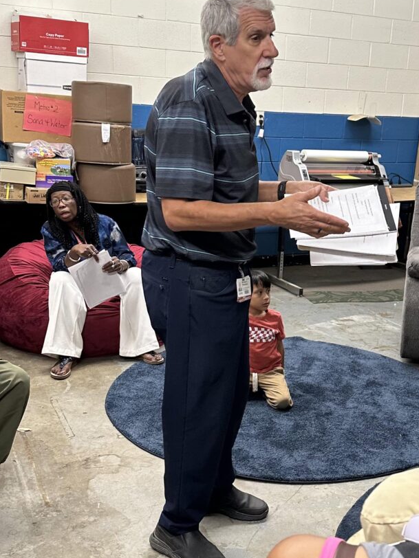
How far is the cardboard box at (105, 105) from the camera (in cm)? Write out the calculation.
Endpoints: (71, 102), (132, 102)
Physical size ≈ 36.5 cm
Apparent size = 132 - 71 = 61 px
Focal length ≈ 750 px
Depth = focal length × physical size / apparent size = 750 × 36.5 / 61 = 448.8 cm
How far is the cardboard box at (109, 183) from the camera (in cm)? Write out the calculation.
Endpoints: (78, 183), (136, 183)
Physical size ≈ 36.0 cm
Apparent size = 136 - 78 = 58 px
Depth = focal length × physical size / apparent size = 750 × 36.0 / 58 = 465.5 cm
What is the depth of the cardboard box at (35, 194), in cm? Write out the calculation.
Endpoints: (24, 194), (46, 194)
Physical size ≈ 13.4 cm
Apparent size = 46 - 24 = 22 px
Depth = focal length × physical size / apparent size = 750 × 13.4 / 22 = 456.8 cm
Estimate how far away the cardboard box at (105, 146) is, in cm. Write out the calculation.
Endpoints: (71, 143), (131, 143)
Physical size ≈ 36.8 cm
Apparent size = 131 - 71 = 60 px
Depth = focal length × physical size / apparent size = 750 × 36.8 / 60 = 460.0 cm
